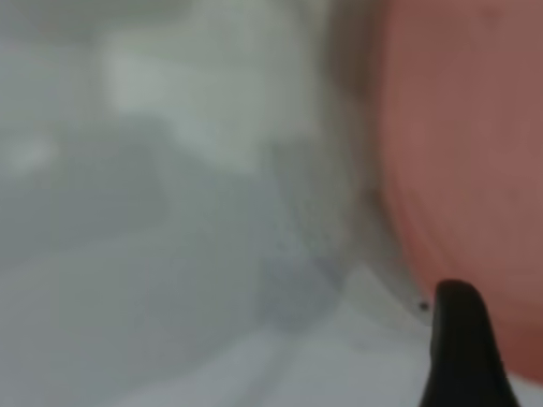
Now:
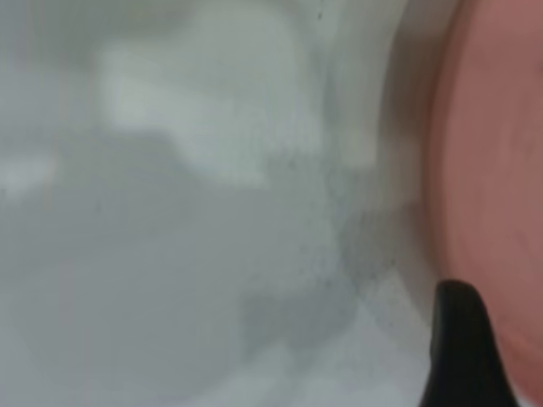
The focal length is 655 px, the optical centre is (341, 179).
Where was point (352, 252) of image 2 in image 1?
[299, 214]
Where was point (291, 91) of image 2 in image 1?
[224, 52]
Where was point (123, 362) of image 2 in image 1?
[65, 328]
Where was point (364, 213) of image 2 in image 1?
[309, 174]
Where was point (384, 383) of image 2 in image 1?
[339, 343]
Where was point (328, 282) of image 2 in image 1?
[276, 244]
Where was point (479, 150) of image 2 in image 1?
[426, 107]
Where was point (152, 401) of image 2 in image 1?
[98, 366]
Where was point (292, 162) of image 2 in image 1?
[230, 124]
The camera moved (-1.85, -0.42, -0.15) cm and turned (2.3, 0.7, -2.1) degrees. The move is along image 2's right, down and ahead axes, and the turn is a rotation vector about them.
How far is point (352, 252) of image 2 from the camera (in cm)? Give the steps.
Same point in image 1: (299, 214)
Lens distortion: small
Corrected for the turn = (299, 214) rotated by (-2.3, -0.7, 2.1) degrees = (289, 239)
Shift in x = 289 - 352 = -63 px
Pixels from centre = 289 - 341 = -52 px
Depth = (focal length · move right - pixels from centre · move ahead) / shift = (655 · (-1.85) - (-52) · (-0.15)) / (-63) = (-1211.75 - 7.8) / (-63) = -1219.55 / (-63) = 19.4 cm
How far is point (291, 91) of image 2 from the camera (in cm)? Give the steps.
Same point in image 1: (224, 52)
Lens distortion: small
Corrected for the turn = (224, 52) rotated by (-2.3, -0.7, 2.1) degrees = (221, 75)
Shift in x = 221 - 291 = -70 px
Pixels from centre = 221 - 341 = -120 px
Depth = (focal length · move right - pixels from centre · move ahead) / shift = (655 · (-1.85) - (-120) · (-0.15)) / (-70) = (-1211.75 - 18) / (-70) = -1229.75 / (-70) = 17.6 cm
